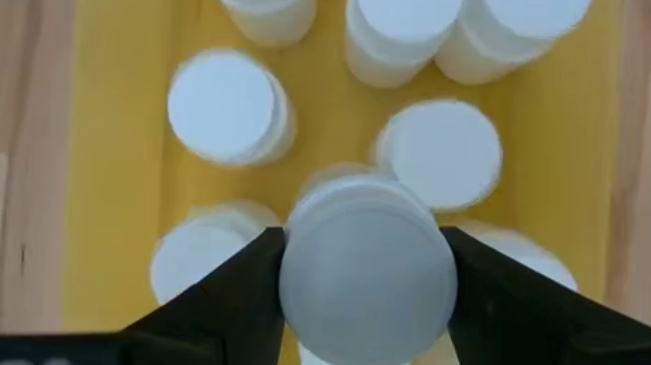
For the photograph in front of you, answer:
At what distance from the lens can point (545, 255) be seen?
148mm

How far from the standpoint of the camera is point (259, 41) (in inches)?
8.25

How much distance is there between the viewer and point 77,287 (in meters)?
0.223

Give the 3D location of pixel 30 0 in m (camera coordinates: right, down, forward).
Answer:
(-0.146, -0.090, 0.219)

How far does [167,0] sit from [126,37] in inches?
1.05

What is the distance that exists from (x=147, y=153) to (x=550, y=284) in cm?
19.3

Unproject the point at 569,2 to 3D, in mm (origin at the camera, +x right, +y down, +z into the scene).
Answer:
(78, -58, 142)

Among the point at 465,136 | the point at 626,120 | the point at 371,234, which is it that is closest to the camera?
the point at 371,234

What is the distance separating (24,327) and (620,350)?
258mm

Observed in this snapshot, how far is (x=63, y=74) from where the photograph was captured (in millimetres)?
220

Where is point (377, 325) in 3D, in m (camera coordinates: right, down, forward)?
(0.010, 0.027, 0.088)

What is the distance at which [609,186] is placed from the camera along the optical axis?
21.5cm

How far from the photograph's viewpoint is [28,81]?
221 millimetres

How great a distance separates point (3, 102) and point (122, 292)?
4.38 inches

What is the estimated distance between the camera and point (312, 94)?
0.217 meters

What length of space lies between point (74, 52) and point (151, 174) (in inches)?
2.81

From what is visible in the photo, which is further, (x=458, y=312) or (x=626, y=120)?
(x=626, y=120)

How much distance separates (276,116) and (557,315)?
0.361 ft

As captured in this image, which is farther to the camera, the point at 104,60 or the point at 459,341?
the point at 104,60

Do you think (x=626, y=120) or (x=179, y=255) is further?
(x=626, y=120)

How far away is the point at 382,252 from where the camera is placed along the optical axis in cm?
8.6

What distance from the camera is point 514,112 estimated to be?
214mm

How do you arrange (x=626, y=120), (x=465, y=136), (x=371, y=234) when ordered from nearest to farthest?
(x=371, y=234)
(x=465, y=136)
(x=626, y=120)
